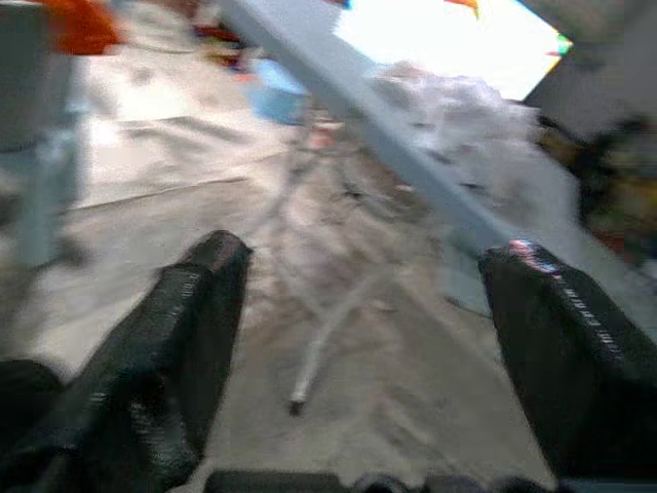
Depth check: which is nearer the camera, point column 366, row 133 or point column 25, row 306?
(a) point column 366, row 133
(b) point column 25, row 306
a
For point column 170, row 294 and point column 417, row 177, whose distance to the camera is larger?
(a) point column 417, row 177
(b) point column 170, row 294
a
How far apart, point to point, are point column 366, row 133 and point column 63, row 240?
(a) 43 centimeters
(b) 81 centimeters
b
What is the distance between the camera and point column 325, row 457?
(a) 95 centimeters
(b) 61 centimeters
a
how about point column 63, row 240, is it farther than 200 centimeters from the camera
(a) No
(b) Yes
a
